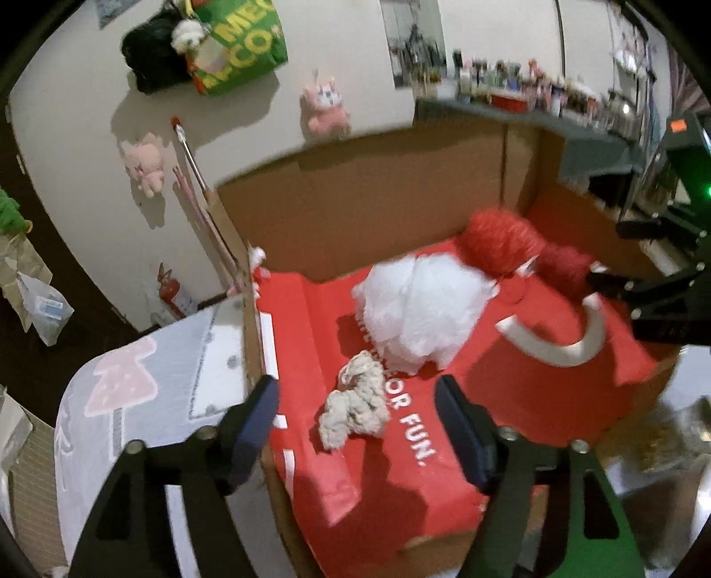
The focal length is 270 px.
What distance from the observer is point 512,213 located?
0.940ft

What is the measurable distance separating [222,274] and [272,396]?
1.377m

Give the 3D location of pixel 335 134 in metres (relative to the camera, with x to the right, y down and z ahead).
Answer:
(-0.088, -0.735, 0.981)

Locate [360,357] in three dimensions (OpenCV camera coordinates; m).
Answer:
(0.003, 0.032, 0.174)

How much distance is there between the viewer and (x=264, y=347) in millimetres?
190

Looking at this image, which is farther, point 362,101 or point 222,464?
point 362,101

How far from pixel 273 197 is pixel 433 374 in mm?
189

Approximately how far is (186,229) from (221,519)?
1.318 meters

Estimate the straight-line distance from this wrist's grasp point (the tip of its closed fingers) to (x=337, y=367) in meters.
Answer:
0.085

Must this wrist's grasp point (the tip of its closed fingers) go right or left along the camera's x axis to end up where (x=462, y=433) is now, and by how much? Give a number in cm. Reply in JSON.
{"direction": "right", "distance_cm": 3.6}

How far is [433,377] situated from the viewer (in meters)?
0.196

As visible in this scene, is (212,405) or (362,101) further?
(362,101)

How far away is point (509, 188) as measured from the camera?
10.25 inches

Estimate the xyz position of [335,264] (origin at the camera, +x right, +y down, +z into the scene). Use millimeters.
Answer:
(-21, -45, 271)

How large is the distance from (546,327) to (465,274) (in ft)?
0.350

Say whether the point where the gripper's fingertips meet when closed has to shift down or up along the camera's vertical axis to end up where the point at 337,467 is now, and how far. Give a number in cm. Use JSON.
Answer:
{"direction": "down", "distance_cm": 6.5}

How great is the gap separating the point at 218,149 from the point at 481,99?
109.8cm

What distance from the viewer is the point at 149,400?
21.9 cm

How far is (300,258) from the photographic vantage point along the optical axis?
0.832ft

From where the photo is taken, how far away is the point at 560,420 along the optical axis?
148 millimetres

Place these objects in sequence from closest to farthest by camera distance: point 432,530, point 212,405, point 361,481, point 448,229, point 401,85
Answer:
point 432,530 → point 361,481 → point 212,405 → point 448,229 → point 401,85

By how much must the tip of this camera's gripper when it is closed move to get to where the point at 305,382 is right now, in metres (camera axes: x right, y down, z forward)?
(-0.035, 0.017, 0.056)

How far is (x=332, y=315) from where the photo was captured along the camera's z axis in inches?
9.94

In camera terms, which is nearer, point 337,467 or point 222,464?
point 222,464

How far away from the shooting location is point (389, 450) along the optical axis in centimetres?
16.7

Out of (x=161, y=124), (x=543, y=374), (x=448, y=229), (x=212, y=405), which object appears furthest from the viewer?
(x=161, y=124)

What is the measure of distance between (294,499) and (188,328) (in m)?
0.244
